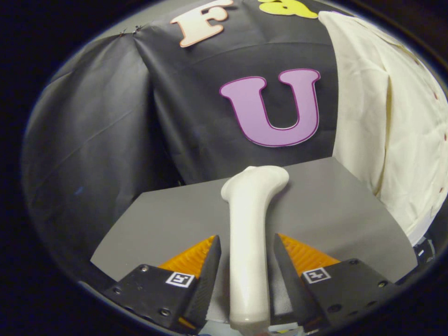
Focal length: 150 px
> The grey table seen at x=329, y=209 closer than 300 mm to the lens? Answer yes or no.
Yes
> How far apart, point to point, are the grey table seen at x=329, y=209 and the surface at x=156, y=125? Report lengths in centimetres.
That's roughly 52.8 cm.
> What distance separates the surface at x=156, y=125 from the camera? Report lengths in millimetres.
Roughly 463 mm.
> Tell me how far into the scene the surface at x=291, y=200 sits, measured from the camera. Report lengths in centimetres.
The depth is 20.7 cm.
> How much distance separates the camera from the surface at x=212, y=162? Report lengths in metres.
The camera is 0.581 m from the surface at x=212, y=162.
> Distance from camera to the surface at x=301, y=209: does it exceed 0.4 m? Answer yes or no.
No
